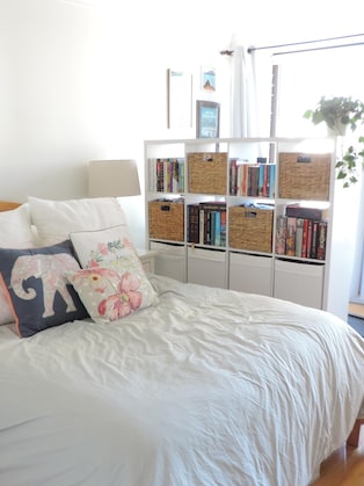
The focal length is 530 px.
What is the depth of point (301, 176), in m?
3.025
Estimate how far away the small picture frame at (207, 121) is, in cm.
448.8
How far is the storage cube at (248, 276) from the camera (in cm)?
336.1
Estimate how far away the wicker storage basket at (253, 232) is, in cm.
329.9
